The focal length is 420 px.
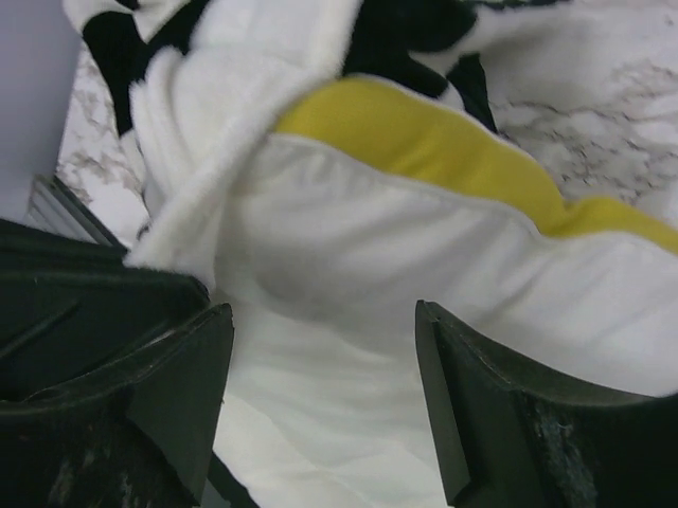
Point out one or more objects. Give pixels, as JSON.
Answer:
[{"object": "pillow", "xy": [350, 266]}]

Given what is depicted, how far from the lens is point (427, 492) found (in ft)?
0.80

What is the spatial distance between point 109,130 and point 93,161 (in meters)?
0.06

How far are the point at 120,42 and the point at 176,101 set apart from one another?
17.00 inches

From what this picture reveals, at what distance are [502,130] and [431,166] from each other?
0.542 ft

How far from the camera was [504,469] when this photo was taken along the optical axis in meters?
0.07

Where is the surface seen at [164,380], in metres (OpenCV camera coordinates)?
(-0.038, 0.027, 0.089)

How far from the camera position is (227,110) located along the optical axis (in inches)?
5.70

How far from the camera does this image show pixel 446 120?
0.509 ft

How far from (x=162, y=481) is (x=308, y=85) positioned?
124mm

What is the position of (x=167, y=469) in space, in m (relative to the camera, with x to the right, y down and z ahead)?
(-0.038, 0.047, 0.090)

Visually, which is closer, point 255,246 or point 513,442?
point 513,442

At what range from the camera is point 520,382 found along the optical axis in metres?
0.07

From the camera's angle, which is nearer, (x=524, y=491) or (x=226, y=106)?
(x=524, y=491)

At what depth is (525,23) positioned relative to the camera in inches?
10.83

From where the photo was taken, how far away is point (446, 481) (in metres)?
0.11

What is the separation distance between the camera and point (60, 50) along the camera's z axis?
603 millimetres

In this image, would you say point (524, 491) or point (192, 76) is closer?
point (524, 491)
